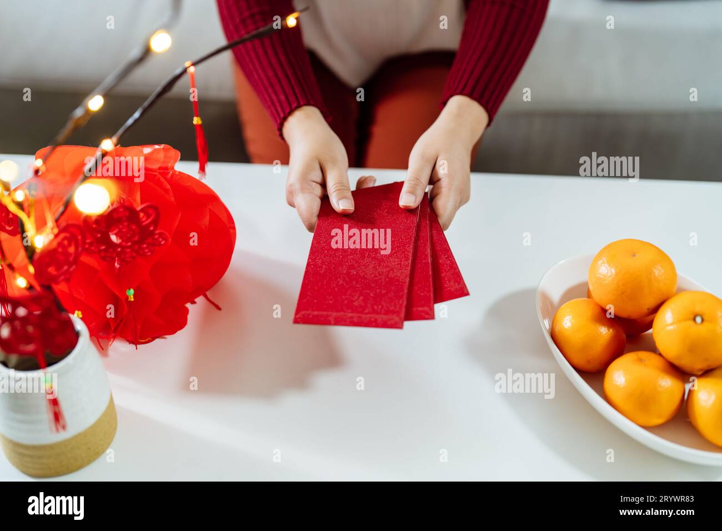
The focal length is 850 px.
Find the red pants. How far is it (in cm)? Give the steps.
Pixel: (364, 119)
Edge pixels: (242, 130), (440, 98)
Size in the image = sqrt((440 - 242)**2 + (130 - 98)**2) = 201 px
Real size ~ 29.2 cm
Depth = focal length * real size / size in the image = 850 * 29.2 / 201 = 123.5 cm
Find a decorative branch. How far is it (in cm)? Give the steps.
Pixel: (163, 91)
Edge pixels: (55, 218), (306, 7)
Size in the image = sqrt((306 - 55)**2 + (218 - 7)**2) = 328 px
Real size ~ 25.9 cm
Depth = focal length * real size / size in the image = 850 * 25.9 / 328 = 67.1 cm
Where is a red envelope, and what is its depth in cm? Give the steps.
Pixel: (356, 266)
Edge pixels: (332, 324), (396, 184)
Size in the image = sqrt((396 - 332)**2 + (324 - 184)**2) = 154 px
Real size ~ 14.7 cm
Depth = focal length * real size / size in the image = 850 * 14.7 / 154 = 81.1 cm
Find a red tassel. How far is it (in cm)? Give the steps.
Pixel: (197, 124)
Edge pixels: (190, 61), (204, 175)
Size in the image = sqrt((204 - 190)**2 + (175 - 61)**2) = 115 px
Real size ~ 12.3 cm
Depth = focal length * real size / size in the image = 850 * 12.3 / 115 = 90.9 cm
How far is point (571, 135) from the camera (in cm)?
158.7
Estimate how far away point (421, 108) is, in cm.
122.2
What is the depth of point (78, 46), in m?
1.536
